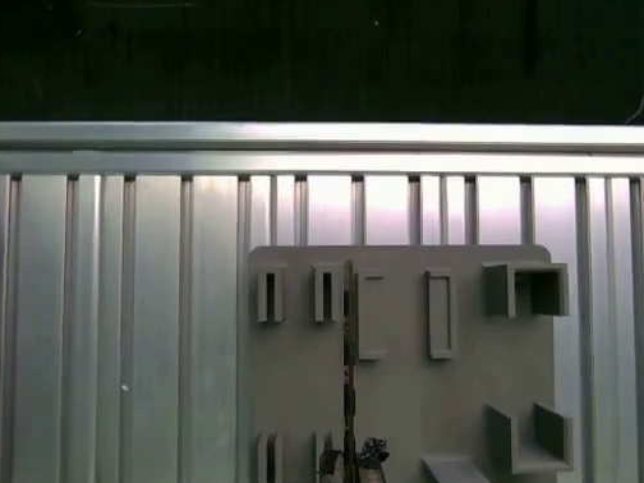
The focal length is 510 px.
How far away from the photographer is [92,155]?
350mm

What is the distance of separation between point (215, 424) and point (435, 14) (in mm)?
1164

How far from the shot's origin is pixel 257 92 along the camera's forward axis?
119.4cm

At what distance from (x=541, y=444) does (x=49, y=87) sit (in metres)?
1.257

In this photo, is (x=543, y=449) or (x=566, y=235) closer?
(x=543, y=449)

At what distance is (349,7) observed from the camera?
122.3 centimetres

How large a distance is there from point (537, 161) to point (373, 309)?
6.22 inches

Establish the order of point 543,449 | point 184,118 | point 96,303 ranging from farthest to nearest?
1. point 184,118
2. point 96,303
3. point 543,449

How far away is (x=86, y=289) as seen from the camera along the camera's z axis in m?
0.342

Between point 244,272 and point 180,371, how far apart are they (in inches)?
3.13

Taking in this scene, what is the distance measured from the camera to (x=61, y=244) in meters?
0.344

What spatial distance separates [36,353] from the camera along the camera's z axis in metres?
0.337

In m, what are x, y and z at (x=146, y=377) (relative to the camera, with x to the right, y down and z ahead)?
(-0.119, 0.093, 0.339)

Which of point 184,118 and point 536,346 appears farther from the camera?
point 184,118

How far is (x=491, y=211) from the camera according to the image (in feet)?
1.170

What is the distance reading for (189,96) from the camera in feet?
3.898

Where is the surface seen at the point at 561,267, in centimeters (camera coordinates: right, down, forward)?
(14.6, 1.6, 30.9)

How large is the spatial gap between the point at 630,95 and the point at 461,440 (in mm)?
1201

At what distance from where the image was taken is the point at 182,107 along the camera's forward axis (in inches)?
46.65

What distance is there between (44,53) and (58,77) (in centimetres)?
6.9

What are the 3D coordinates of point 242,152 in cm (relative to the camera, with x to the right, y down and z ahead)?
(-5.6, -6.2, 35.4)

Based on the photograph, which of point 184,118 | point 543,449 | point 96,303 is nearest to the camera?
point 543,449
